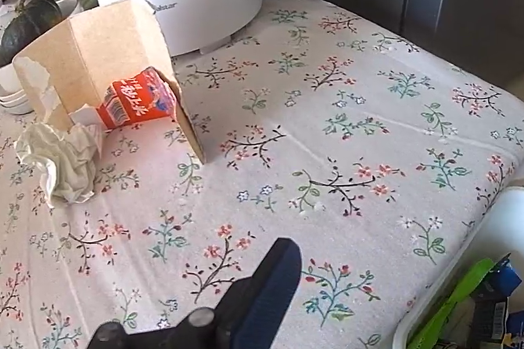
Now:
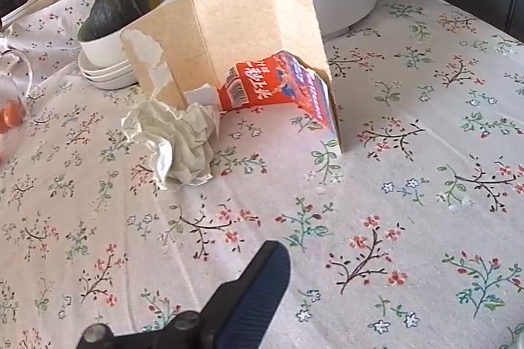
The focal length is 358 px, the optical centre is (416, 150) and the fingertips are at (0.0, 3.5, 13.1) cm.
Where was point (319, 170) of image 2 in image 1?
[182, 182]
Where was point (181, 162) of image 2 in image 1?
[65, 181]
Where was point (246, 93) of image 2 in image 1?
[125, 111]
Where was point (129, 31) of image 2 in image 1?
[21, 58]
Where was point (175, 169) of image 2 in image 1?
[60, 188]
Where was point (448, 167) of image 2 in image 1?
[303, 172]
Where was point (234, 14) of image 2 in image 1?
[105, 35]
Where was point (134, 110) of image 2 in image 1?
[24, 134]
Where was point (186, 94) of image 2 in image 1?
[71, 115]
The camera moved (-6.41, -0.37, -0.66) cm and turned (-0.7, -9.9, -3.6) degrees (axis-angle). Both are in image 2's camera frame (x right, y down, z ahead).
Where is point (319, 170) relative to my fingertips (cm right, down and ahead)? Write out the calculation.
Same point in image 1: (182, 182)
Lens distortion: too large to triangulate
Estimated depth ~ 26.6 cm
Right of the camera ~ -7.4 cm
Down from the camera ~ 1.5 cm
Offset = (right, down, depth) - fingertips = (-7.4, 1.5, 26.6) - (0.0, 3.5, 13.1) = (-7.4, -2.0, 13.5) cm
Between the fingers? no
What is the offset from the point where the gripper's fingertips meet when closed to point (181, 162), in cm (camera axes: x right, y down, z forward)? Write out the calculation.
Same point in image 1: (65, 181)
Lens distortion: too large to triangulate
Estimated depth ~ 22.6 cm
Right of the camera ~ -17.6 cm
Down from the camera ~ 0.9 cm
Offset = (right, down, depth) - fingertips = (-17.6, 0.9, 22.6) - (0.0, 3.5, 13.1) = (-17.6, -2.6, 9.5) cm
Between the fingers? no
